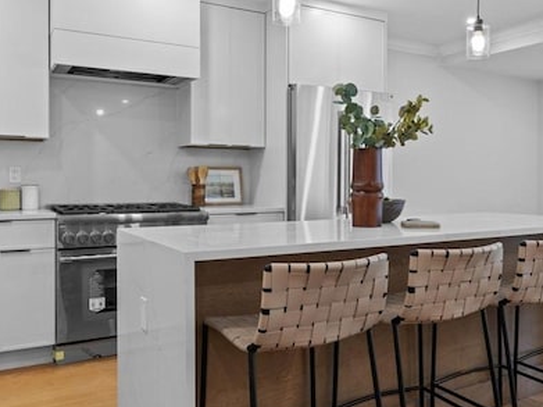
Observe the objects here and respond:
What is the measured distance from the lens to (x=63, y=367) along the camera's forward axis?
3.48 metres

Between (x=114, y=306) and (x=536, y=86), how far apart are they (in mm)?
5481

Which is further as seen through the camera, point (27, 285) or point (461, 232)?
point (27, 285)

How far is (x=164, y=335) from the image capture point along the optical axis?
186 centimetres

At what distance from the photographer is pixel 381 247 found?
2.19 metres

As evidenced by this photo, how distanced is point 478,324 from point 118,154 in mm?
2820

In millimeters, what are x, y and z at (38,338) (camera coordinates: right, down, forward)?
(-1401, 810, 3470)

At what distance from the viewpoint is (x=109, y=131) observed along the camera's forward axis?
4.17 meters

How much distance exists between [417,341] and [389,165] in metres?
2.57

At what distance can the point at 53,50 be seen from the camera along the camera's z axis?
3.53m

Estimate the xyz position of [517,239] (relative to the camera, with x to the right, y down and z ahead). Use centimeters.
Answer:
(125, 18, 273)

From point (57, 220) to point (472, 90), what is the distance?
4529 mm

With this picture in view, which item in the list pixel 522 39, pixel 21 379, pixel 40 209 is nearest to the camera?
pixel 21 379

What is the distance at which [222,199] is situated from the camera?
450 cm

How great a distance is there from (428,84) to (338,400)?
13.8 feet

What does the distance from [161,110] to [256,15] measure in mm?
1056

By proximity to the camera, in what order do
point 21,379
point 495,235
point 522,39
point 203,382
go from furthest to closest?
point 522,39 → point 21,379 → point 495,235 → point 203,382

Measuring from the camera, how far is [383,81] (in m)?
4.65

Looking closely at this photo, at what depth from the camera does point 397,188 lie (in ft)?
18.0

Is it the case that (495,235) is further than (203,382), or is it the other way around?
(495,235)

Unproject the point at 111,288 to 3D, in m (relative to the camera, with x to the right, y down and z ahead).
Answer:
(-1.01, 0.54, 3.61)

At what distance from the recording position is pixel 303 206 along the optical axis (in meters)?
4.13
